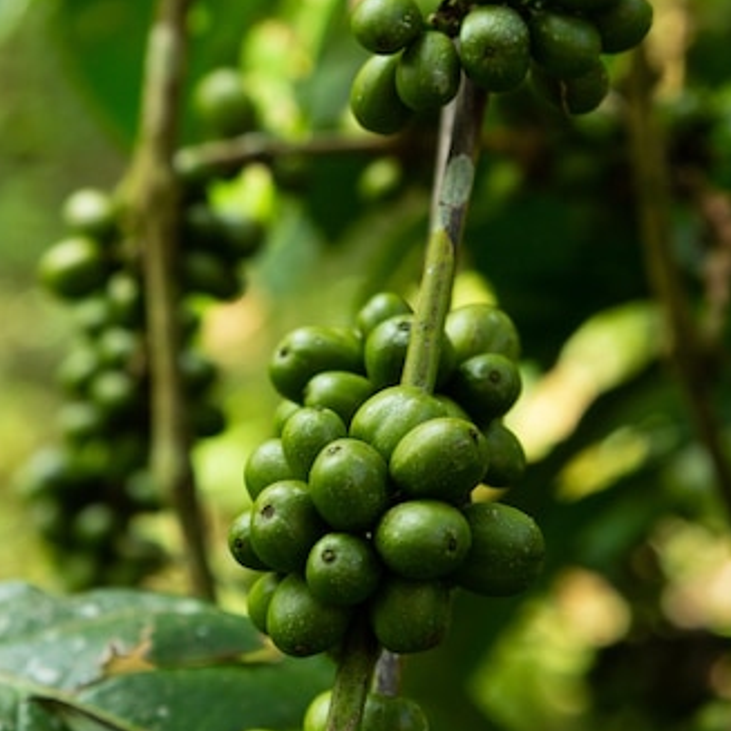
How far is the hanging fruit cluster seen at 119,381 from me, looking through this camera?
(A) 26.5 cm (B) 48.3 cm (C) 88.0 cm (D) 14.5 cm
B

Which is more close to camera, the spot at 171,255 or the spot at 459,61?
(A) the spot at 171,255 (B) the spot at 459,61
B

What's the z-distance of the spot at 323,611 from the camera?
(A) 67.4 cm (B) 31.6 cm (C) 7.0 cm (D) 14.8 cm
B

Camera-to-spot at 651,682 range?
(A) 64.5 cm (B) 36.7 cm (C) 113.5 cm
A

